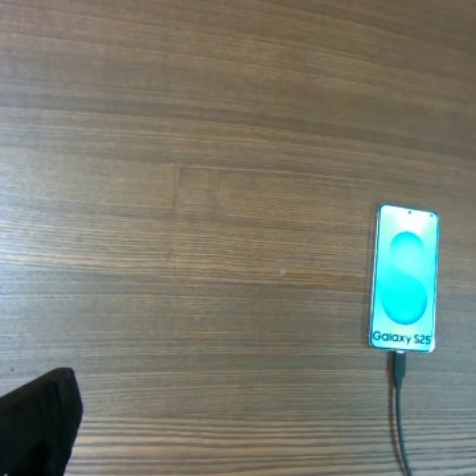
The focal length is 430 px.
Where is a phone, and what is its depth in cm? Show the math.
Pixel: (403, 295)
Endpoints: (401, 349), (407, 207)
Apparent span = sqrt((407 - 401)^2 + (349 - 207)^2) = 142 px
Physical span: about 14.4 cm
Depth = focal length * physical span / apparent span = 430 * 14.4 / 142 = 43.6 cm
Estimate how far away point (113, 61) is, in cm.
39.7
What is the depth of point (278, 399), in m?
0.39
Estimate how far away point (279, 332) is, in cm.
40.2
